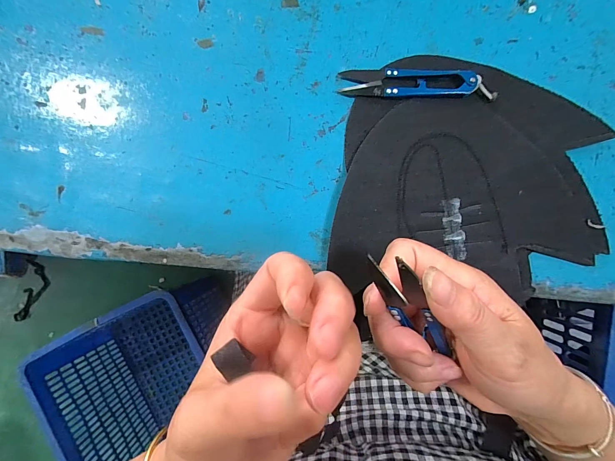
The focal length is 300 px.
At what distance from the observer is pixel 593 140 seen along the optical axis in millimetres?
239

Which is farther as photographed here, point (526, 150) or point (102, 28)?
point (102, 28)

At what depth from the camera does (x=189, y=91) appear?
257 mm

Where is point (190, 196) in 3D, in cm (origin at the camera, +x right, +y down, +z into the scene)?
(-10.0, -2.9, 25.8)

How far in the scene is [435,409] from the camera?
0.25 metres

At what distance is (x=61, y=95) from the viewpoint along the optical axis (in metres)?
0.26

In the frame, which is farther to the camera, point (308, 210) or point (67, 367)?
point (67, 367)

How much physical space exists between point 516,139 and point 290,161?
0.18m

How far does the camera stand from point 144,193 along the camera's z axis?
10.21 inches

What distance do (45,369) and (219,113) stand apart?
861 millimetres

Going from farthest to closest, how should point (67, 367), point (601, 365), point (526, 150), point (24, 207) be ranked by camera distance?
point (67, 367)
point (601, 365)
point (24, 207)
point (526, 150)

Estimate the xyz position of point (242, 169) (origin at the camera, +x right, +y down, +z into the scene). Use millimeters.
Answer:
(-55, -52, 256)

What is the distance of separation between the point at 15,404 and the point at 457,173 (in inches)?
59.88

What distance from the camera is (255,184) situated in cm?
25.6

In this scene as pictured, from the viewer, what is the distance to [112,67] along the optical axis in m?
0.26

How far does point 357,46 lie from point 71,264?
118.3 centimetres

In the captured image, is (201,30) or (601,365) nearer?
(201,30)

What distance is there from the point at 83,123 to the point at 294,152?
7.21 inches

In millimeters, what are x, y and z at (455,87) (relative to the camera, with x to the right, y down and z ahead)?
(116, -113, 238)

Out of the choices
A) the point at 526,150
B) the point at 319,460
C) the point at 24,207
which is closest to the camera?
the point at 319,460

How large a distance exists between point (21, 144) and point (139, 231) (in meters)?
0.13

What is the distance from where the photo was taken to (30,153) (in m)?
0.26

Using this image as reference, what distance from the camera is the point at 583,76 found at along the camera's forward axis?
9.74 inches
